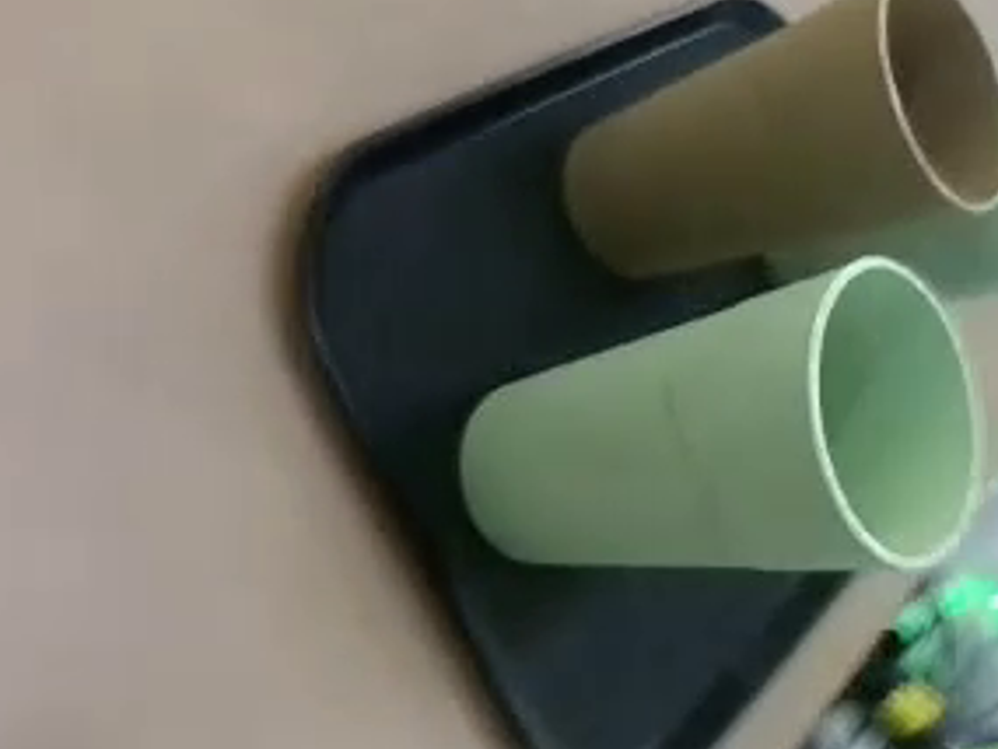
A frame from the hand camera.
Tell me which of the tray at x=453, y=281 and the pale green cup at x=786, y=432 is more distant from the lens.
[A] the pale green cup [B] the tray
B
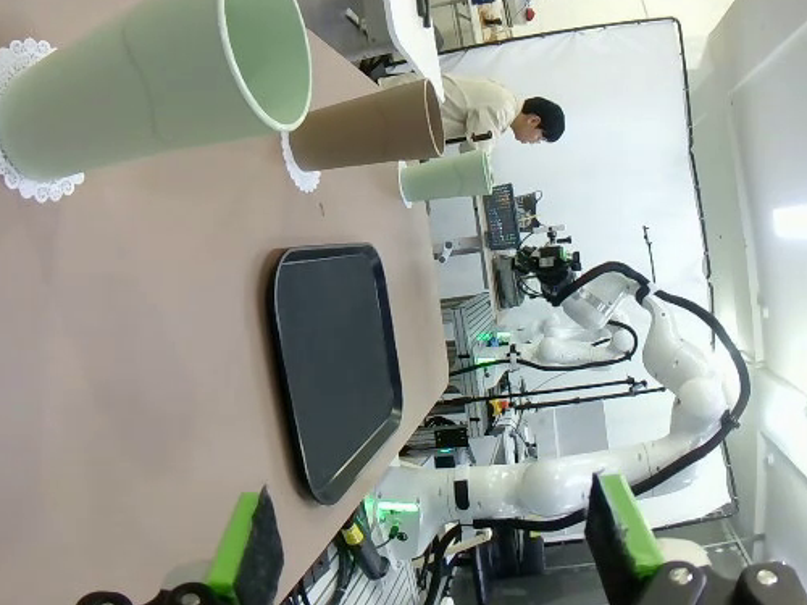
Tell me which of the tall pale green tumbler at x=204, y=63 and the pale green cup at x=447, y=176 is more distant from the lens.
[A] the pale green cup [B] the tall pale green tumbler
A
